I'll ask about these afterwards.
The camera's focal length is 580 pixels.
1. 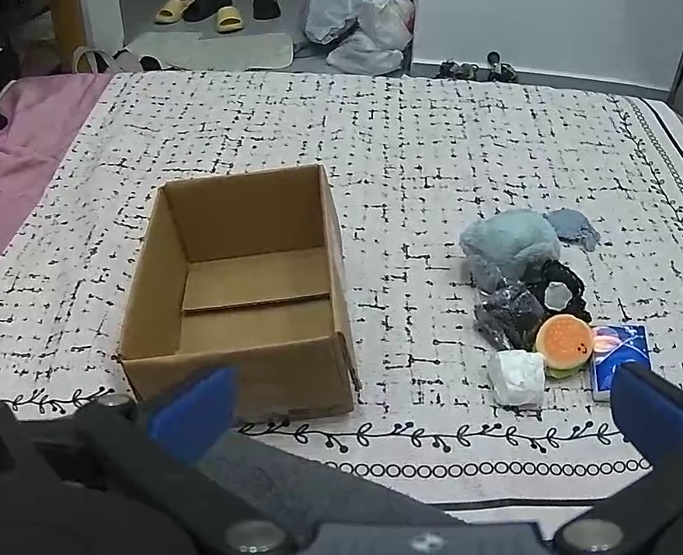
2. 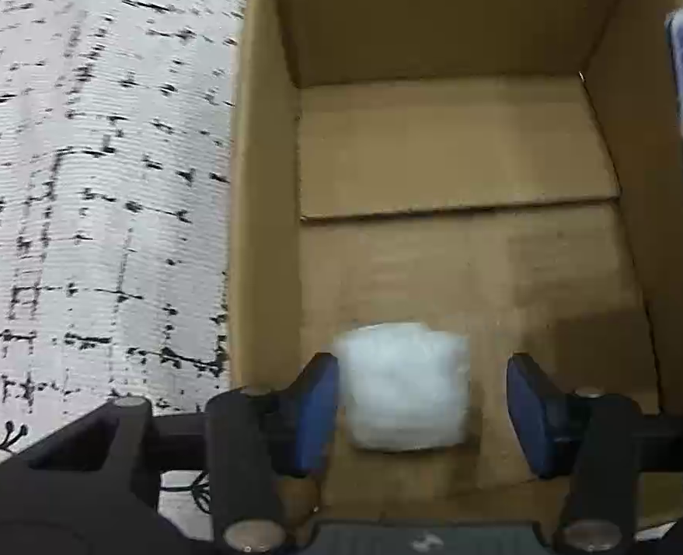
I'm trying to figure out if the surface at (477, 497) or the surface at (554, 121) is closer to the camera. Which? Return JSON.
{"answer": "surface at (477, 497)"}
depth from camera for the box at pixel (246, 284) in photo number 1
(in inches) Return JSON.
{"answer_in": 21.4}
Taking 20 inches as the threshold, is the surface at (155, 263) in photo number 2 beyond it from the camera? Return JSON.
{"answer": false}
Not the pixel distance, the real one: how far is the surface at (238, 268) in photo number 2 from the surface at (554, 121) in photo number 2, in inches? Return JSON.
{"answer_in": 7.1}
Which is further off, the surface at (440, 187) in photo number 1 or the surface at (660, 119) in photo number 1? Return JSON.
{"answer": "surface at (660, 119) in photo number 1"}
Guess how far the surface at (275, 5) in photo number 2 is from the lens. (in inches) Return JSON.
{"answer_in": 8.2}
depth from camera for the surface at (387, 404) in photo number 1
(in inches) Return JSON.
{"answer_in": 17.9}
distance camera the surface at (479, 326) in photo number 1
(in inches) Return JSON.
{"answer_in": 19.9}
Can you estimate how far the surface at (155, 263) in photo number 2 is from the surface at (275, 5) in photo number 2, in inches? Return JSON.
{"answer_in": 4.4}
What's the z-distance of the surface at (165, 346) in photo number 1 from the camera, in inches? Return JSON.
{"answer_in": 18.3}
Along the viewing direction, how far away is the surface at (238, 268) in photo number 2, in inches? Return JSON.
{"answer_in": 5.5}
